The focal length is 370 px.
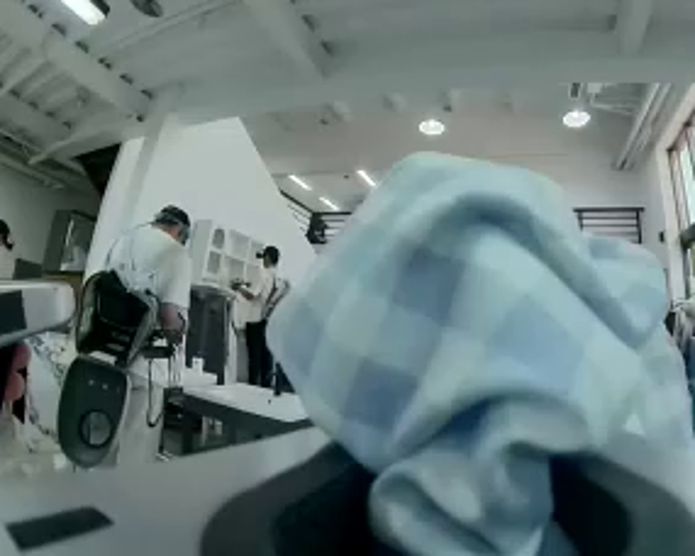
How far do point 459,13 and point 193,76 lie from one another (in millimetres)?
2183

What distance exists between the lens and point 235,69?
2.634 metres

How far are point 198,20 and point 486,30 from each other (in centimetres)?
188.5

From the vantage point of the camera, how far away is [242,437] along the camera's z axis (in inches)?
82.97

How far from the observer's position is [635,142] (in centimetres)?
500.6

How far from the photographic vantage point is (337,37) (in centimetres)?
214.7

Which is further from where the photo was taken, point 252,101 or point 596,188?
point 596,188

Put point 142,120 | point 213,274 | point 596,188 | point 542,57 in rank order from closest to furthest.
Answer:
point 542,57, point 142,120, point 213,274, point 596,188

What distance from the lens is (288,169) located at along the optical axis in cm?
809.4

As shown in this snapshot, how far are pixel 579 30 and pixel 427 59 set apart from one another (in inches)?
37.09

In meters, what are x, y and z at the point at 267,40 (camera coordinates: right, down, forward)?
(-0.623, -1.563, 2.259)

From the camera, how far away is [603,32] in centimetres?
147.9

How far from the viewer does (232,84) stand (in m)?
2.691

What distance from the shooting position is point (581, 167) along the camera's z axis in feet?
19.103

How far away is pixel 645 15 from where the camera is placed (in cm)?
114.2

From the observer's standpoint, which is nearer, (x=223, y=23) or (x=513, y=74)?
(x=513, y=74)

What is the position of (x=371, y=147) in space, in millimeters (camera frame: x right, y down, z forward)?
(416, -2623, 7220)

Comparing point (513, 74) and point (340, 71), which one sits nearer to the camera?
point (513, 74)

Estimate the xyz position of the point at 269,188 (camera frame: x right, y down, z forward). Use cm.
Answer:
(-120.0, -130.4, 558.7)

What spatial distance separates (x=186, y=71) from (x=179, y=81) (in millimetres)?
189

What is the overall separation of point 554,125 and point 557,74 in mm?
5481

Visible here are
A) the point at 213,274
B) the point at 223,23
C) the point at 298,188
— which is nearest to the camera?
the point at 223,23

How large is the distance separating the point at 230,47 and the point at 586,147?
644.7 centimetres
